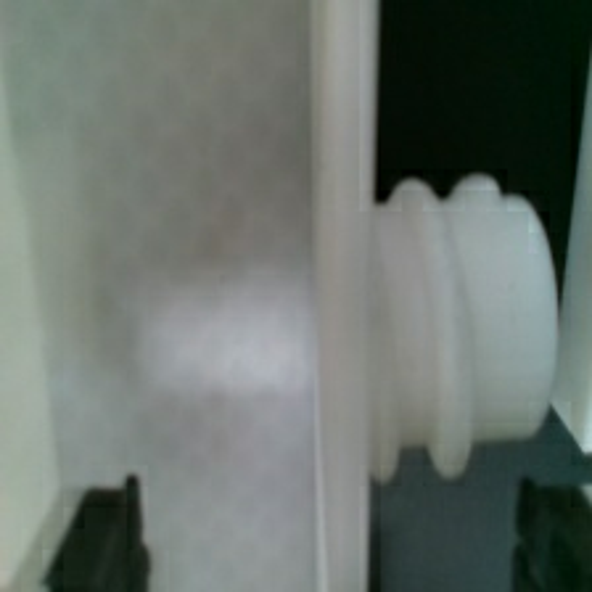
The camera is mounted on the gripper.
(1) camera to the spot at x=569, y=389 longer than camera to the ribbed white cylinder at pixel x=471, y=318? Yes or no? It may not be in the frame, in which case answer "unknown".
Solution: yes
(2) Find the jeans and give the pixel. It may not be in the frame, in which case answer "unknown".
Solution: unknown
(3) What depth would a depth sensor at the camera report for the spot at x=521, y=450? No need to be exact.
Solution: 10 centimeters
